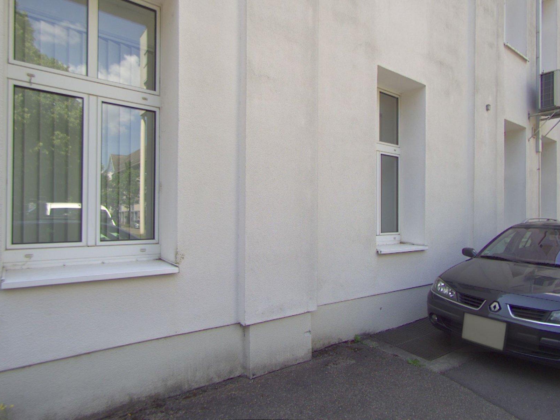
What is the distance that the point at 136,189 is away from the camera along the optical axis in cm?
345

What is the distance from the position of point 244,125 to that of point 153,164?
89 cm

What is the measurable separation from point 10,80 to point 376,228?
4513 millimetres

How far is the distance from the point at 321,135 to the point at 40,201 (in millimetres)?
2810

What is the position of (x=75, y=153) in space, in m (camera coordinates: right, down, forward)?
(-1.60, -0.43, 2.63)

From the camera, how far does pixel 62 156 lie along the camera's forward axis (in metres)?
3.04

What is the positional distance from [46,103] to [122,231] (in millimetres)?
1285

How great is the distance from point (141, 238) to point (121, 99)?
1.23 metres

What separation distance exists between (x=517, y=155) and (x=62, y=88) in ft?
27.7

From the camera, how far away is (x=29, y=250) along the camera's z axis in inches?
97.0

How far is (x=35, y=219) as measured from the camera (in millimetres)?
2887

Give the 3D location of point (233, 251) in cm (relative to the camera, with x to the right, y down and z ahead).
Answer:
(-42, 37, 312)

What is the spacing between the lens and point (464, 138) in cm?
593

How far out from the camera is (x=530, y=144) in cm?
796

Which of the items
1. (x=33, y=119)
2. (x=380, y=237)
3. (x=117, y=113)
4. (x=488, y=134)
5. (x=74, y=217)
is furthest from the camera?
(x=488, y=134)

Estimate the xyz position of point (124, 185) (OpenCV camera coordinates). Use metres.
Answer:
(-1.57, -0.24, 3.41)

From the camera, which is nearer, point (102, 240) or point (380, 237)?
point (102, 240)

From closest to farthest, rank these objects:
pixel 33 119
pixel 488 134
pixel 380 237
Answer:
pixel 33 119 < pixel 380 237 < pixel 488 134

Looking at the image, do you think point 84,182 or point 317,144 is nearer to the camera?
point 84,182

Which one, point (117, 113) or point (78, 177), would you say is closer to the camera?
point (78, 177)

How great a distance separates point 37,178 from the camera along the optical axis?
290 cm

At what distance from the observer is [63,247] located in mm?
2613

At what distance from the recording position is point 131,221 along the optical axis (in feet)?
11.4
